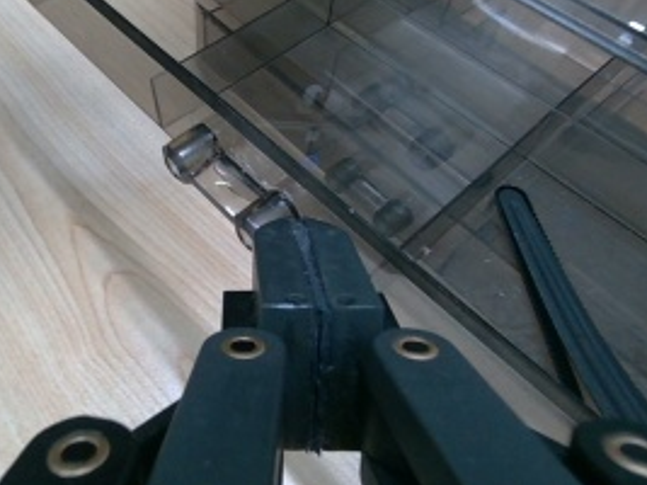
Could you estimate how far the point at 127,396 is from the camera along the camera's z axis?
16.7 cm

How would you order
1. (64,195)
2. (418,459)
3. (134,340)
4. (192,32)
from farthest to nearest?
(192,32)
(64,195)
(134,340)
(418,459)

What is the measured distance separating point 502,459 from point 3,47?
0.286 m

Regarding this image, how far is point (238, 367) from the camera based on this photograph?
67 mm

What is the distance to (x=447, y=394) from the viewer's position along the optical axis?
0.212ft

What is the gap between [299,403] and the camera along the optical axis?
79 millimetres

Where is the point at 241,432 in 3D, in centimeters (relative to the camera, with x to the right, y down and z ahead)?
(-0.9, 2.0, 5.6)

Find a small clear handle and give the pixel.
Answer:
[224, 187]

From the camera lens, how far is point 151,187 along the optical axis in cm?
21.1

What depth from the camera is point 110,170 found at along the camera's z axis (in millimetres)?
213

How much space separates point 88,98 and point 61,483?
0.221m

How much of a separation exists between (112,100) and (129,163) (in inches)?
1.57

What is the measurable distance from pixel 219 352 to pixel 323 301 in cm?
1.8

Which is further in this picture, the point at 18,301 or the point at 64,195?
the point at 64,195

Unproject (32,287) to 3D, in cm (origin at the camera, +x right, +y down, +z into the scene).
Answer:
(-10.7, 1.7, 18.1)

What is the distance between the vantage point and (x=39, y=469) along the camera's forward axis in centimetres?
5.1

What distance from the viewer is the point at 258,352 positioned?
0.233 ft

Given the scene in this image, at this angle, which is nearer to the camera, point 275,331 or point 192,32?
point 275,331
